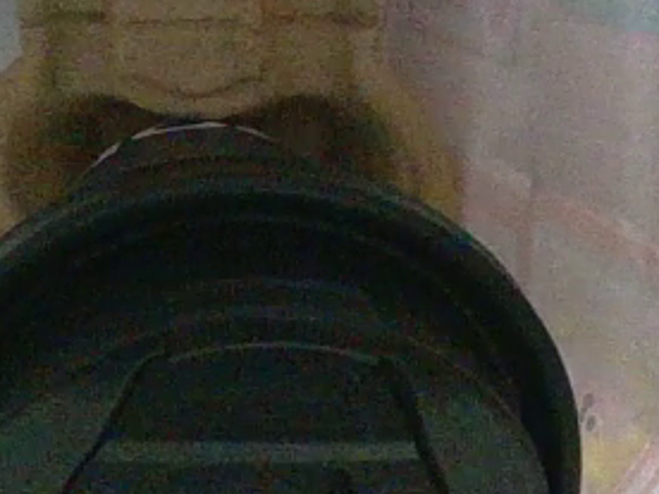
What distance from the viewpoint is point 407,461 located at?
0.091 meters

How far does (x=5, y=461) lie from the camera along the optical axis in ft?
0.273

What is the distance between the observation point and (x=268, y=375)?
8.6cm

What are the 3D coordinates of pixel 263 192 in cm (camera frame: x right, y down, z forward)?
(-0.7, -0.6, 9.5)

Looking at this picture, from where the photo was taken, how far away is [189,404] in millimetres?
85

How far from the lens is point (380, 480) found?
9.1cm

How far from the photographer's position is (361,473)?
90 mm

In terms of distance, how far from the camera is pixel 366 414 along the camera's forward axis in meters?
0.089

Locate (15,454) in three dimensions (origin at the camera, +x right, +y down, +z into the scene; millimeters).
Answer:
(-29, 19, 83)

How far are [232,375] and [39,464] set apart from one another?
0.019 m

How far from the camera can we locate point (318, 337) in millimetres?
86

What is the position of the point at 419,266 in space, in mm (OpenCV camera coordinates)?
(9, 2, 100)

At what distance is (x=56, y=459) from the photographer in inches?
3.31
